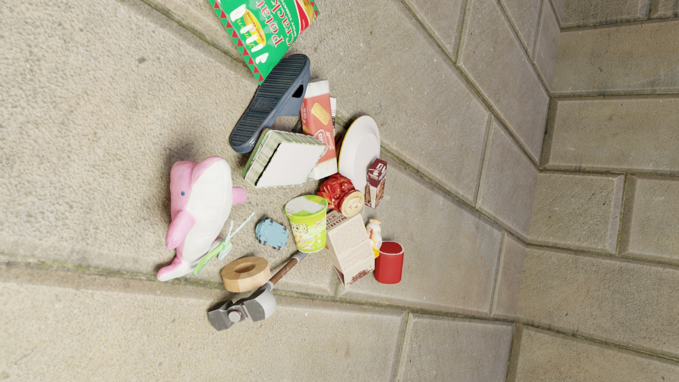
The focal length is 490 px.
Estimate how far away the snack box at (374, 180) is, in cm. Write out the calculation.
Edge pixels: (378, 158), (372, 208)
True size across the view ≈ 13.8 cm
Size in the image = sqrt((378 - 372)^2 + (208 - 158)^2) = 50 px
Distance = focal length * true size / size in the image = 490 * 13.8 / 50 = 135.2 cm
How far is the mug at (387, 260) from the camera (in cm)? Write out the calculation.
Edge pixels: (392, 241), (386, 284)
True size across the view ≈ 12.6 cm
Size in the image = sqrt((392 - 386)^2 + (284 - 241)^2) = 43 px
Distance = focal length * true size / size in the image = 490 * 12.6 / 43 = 143.6 cm
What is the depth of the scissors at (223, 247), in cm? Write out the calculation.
Edge pixels: (254, 212), (193, 274)
True size across the view ≈ 16.0 cm
Size in the image = sqrt((254 - 193)^2 + (274 - 212)^2) = 87 px
Distance = focal length * true size / size in the image = 490 * 16.0 / 87 = 90.1 cm
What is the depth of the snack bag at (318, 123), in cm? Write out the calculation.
Edge pixels: (313, 80), (326, 177)
True size across the view ≈ 22.4 cm
Size in the image = sqrt((326 - 313)^2 + (177 - 80)^2) = 98 px
Distance = focal length * true size / size in the image = 490 * 22.4 / 98 = 112.0 cm
